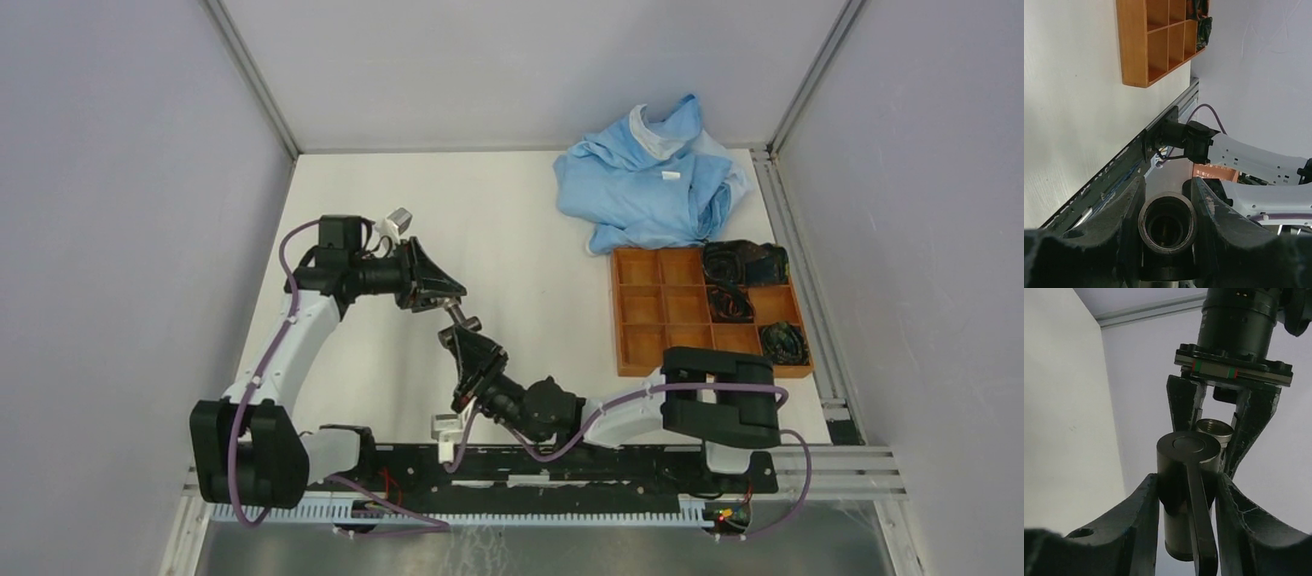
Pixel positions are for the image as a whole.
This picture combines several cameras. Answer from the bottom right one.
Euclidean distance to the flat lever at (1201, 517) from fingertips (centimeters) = 5.3
